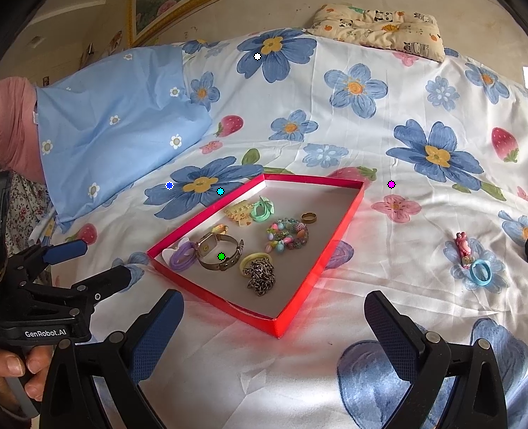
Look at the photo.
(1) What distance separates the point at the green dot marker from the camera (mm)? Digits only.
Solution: 269
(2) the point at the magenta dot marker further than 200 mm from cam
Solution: Yes.
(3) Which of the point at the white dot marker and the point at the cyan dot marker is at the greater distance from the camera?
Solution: point at the white dot marker
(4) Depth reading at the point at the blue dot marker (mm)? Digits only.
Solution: 514
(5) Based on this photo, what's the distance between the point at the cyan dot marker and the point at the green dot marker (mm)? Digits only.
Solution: 197
